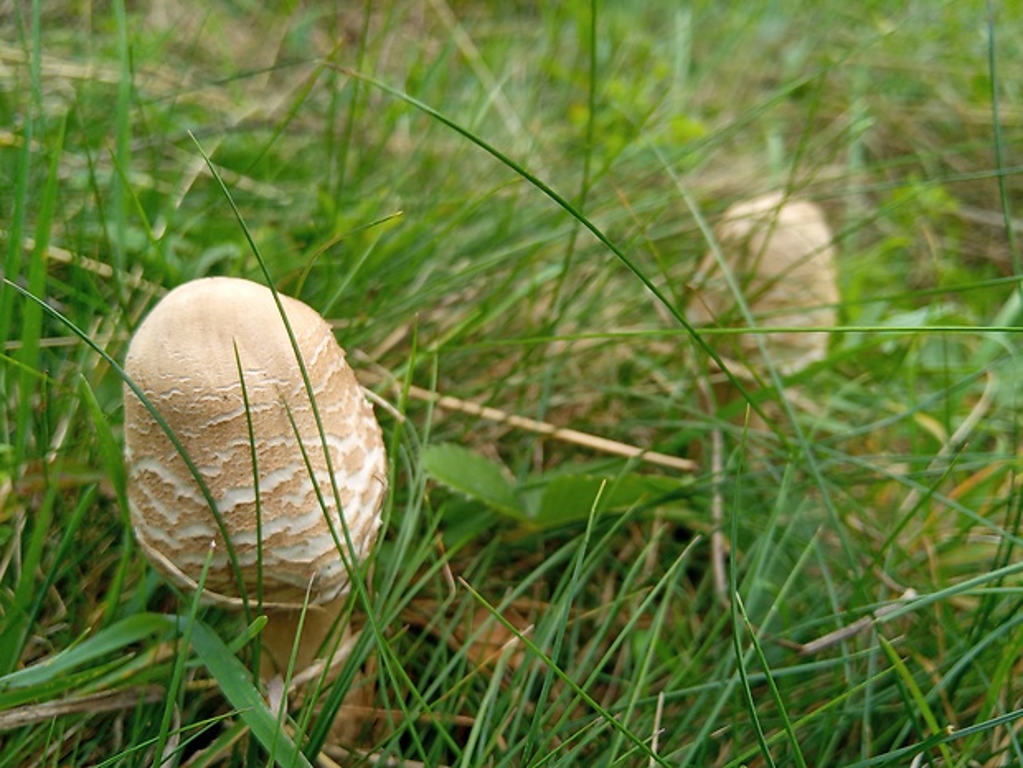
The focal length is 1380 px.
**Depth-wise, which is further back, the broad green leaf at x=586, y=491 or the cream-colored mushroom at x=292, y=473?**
the broad green leaf

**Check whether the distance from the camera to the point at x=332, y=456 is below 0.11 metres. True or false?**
false

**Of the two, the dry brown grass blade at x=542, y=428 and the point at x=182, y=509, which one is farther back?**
the dry brown grass blade at x=542, y=428

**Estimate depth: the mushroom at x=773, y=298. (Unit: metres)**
~0.360 metres

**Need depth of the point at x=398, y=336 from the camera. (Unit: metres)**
~0.335 metres

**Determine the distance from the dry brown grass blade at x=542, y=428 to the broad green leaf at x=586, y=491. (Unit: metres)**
~0.035 metres

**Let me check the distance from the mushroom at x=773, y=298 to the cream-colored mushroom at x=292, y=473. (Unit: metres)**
~0.164 metres

